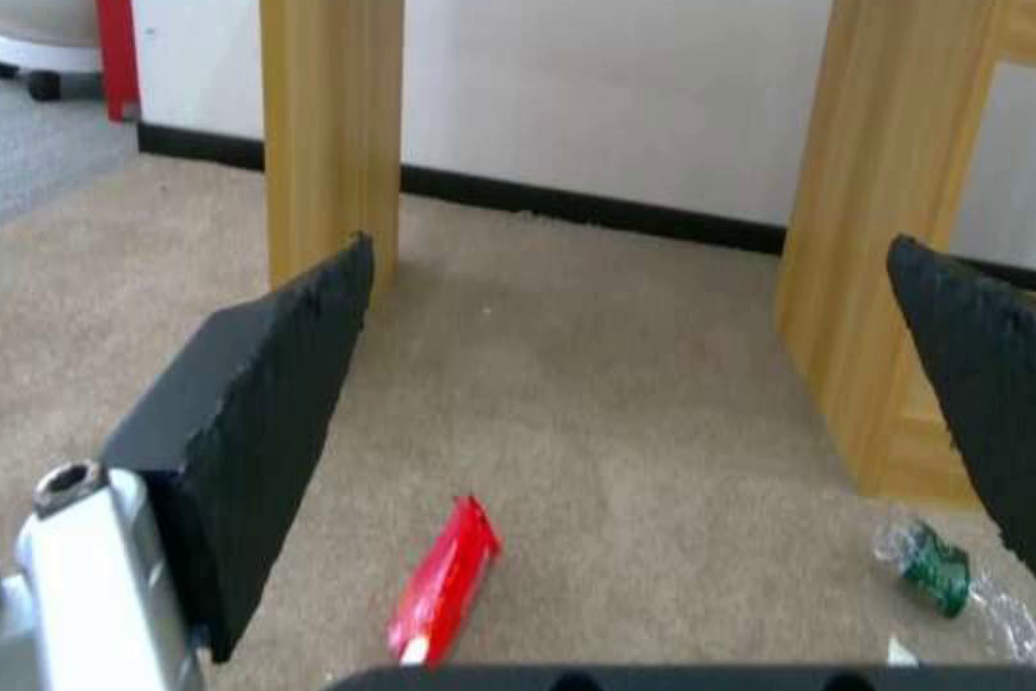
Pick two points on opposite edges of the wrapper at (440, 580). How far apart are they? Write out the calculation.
True size ~ 5.1 cm
Endpoints: (415, 568), (473, 597)
Size in pixels = sqrt((473 - 415)**2 + (597 - 568)**2) = 65 px
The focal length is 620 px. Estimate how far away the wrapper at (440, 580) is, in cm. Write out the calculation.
Depth = focal length * true size / size in pixels = 620 * 5.1 / 65 = 48.6 cm
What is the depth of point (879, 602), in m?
0.599
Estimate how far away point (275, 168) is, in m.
0.594
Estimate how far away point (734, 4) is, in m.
1.170
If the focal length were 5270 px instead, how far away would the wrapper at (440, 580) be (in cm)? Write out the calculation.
Depth = focal length * true size / size in pixels = 5270 * 5.1 / 65 = 413.5 cm
